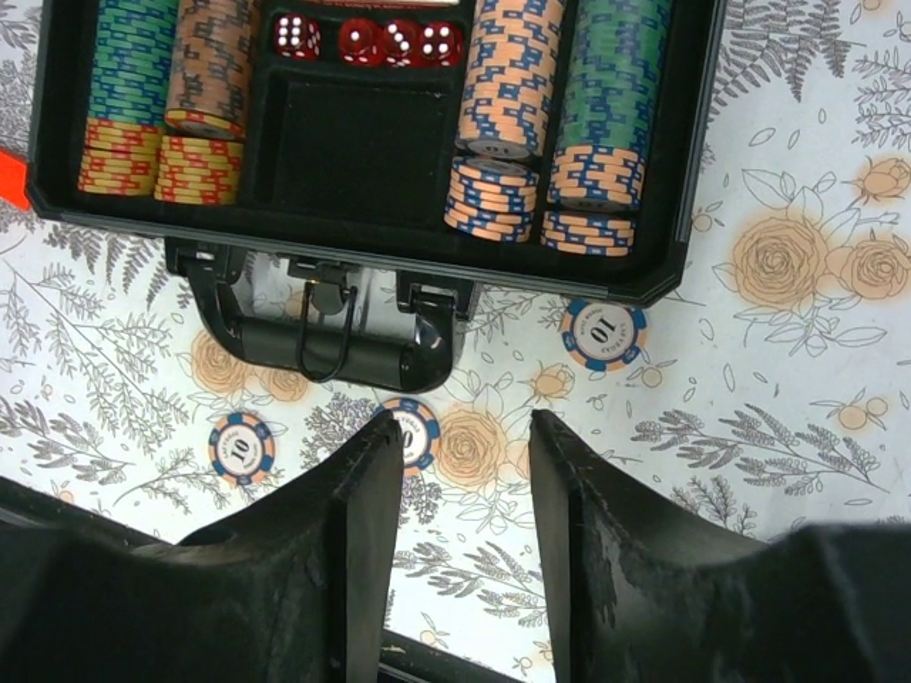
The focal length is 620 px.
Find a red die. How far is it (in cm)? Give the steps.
Location: (296, 32)
Endpoints: (275, 36), (320, 36)
Span in the image = 320 - 275 = 45 px
Physical span: about 2.2 cm
Depth = focal length * physical span / span in the image = 620 * 2.2 / 45 = 30.3 cm
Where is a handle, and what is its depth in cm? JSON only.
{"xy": [322, 352], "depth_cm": 30.7}
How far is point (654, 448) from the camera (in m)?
0.29
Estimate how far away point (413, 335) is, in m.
0.29
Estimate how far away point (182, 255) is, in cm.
30.0
